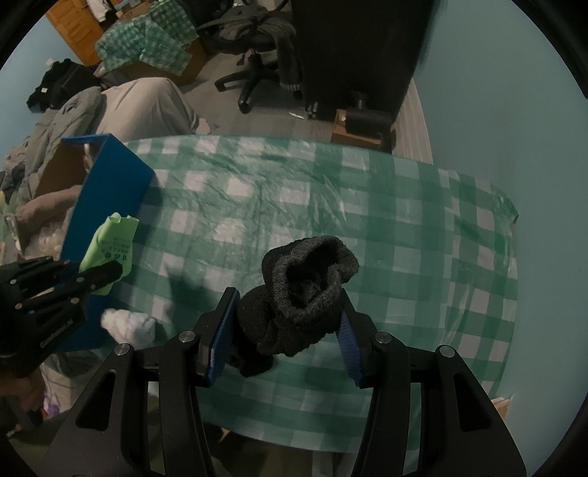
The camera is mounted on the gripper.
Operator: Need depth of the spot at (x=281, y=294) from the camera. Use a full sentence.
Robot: Measured from the camera, the spot at (x=281, y=294) is 8.0 centimetres away.
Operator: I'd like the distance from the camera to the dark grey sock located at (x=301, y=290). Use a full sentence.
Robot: Relative to the camera, the dark grey sock located at (x=301, y=290) sits at a depth of 9.2 centimetres.
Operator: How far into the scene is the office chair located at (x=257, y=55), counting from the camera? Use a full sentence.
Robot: From the lens, the office chair located at (x=257, y=55) is about 102.6 centimetres away.
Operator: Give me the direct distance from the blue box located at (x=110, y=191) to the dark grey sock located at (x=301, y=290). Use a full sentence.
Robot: A string stretched from the blue box located at (x=110, y=191) to the dark grey sock located at (x=301, y=290) would measure 28.9 centimetres.
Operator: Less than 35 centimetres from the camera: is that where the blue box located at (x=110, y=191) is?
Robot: yes
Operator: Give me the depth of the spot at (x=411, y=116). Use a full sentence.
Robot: The z-distance from the camera to the spot at (x=411, y=116) is 71.7 centimetres.
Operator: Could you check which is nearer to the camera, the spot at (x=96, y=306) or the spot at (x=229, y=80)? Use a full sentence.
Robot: Depth-wise, of the spot at (x=96, y=306) and the spot at (x=229, y=80), the nearer is the spot at (x=96, y=306).
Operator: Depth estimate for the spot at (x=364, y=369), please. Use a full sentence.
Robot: The z-distance from the camera to the spot at (x=364, y=369) is 6.1 centimetres.
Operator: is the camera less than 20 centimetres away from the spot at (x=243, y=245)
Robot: no
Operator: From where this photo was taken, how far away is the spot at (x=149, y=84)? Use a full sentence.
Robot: The depth of the spot at (x=149, y=84) is 80.4 centimetres.
